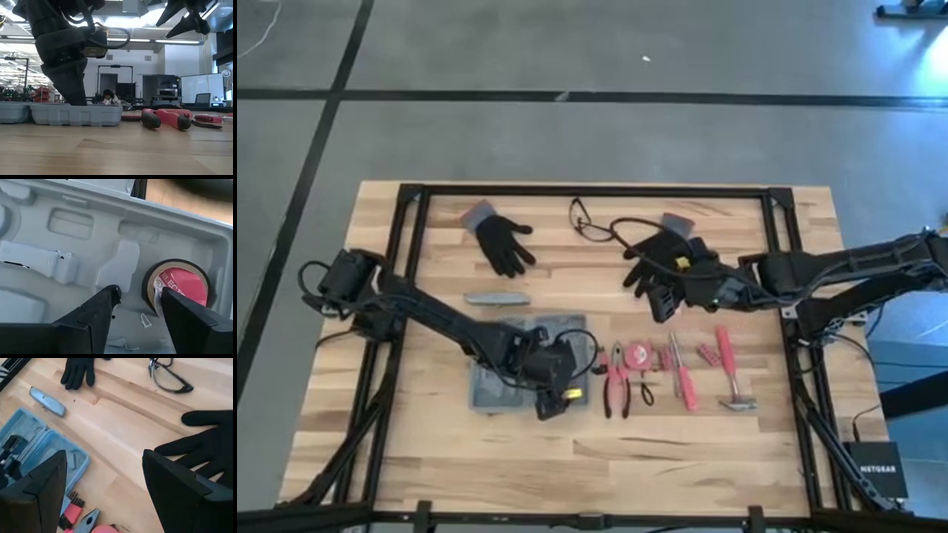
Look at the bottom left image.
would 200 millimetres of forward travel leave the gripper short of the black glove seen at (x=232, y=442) no
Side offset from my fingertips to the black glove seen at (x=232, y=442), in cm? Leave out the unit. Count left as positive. -20.0
